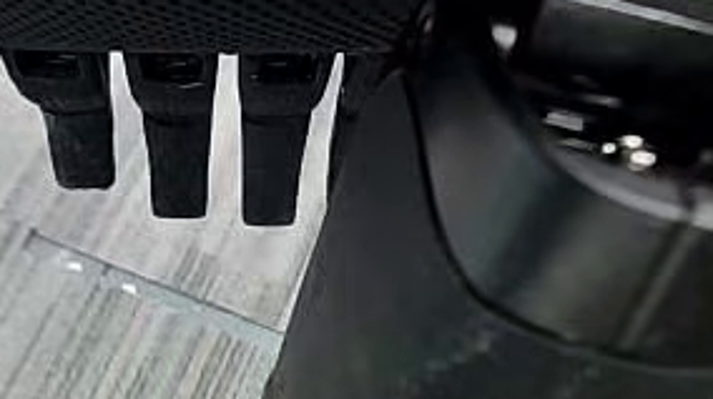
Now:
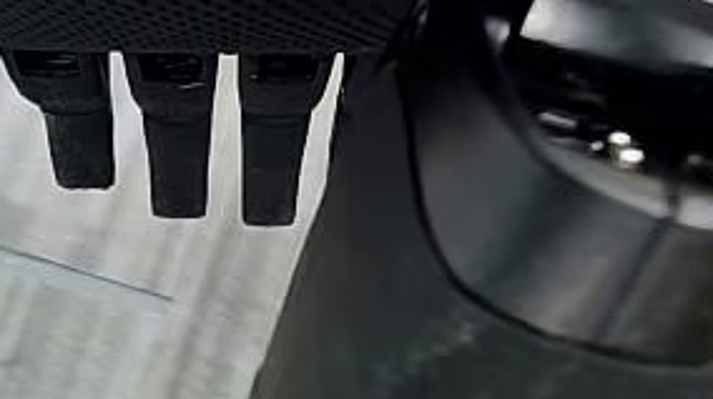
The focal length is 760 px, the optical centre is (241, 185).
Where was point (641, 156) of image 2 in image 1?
on the gripper
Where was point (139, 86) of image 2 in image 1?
on the gripper
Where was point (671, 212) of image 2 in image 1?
on the gripper
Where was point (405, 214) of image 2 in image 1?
on the gripper
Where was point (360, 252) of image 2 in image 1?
on the gripper
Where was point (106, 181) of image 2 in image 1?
on the gripper
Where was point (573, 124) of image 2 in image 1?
on the gripper
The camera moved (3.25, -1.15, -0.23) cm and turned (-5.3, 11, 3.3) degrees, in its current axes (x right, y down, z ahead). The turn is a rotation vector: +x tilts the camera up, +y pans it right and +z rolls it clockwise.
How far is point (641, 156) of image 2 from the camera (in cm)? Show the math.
Same point in image 1: it moves with the camera, so can't triangulate
Depth by eye: about 6.6 cm
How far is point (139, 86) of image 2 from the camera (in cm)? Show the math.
Same point in image 1: it moves with the camera, so can't triangulate
Depth by eye: about 14.0 cm
